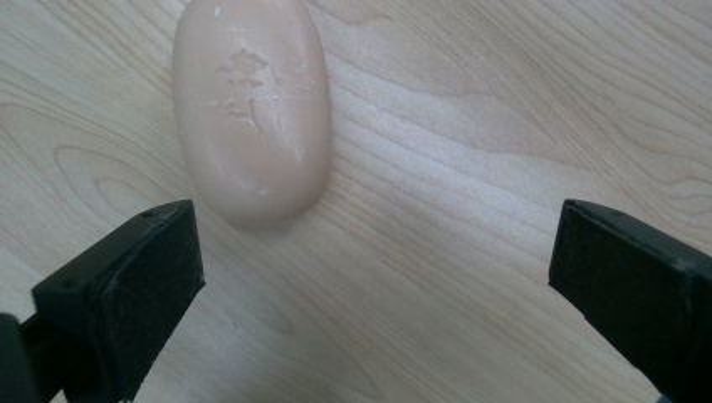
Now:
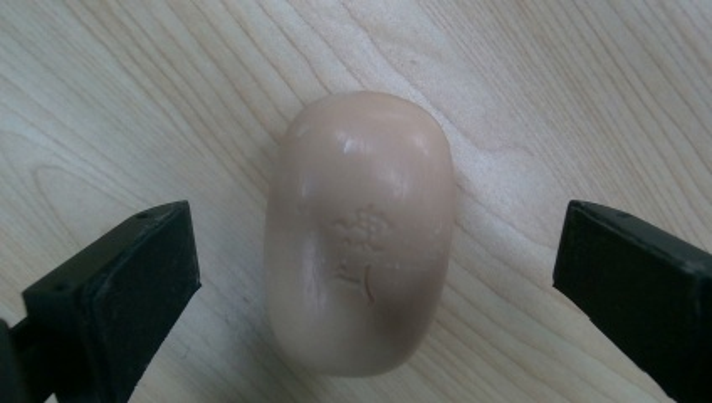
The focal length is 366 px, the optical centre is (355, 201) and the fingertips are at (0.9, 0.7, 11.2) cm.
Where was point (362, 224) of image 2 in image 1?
[239, 67]
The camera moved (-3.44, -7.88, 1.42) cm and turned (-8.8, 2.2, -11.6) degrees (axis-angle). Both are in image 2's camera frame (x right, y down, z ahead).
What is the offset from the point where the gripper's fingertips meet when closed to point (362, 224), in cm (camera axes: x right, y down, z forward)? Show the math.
Match in image 1: (239, 67)
Lens distortion: small
Corrected for the turn = (239, 67) rotated by (8.8, -2.2, 11.6) degrees = (252, -28)
Shift in y = -28 - 224 = -252 px
Pixels from centre = -28 - 201 = -229 px
Depth = (focal length * move down - pixels from centre * move ahead) / shift = (366 * (-7.88) - (-229) * 1.42) / (-252) = (-2884.08 - (-325.18)) / (-252) = -2558.9 / (-252) = 10.2 cm
Right of the camera = (x - centre x) * depth / focal length = (362 - 355) * 10.2 / 366 = 0.2 cm
Down from the camera = (y - centre y) * depth / focal length = (224 - 201) * 10.2 / 366 = 0.6 cm
From the fingertips = (right, down, depth) - fingertips = (0.2, 0.6, 10.2) - (0.9, 0.7, 11.2) = (-0.7, -0.1, -1.0) cm
Would the fingertips close on that exact spot? yes
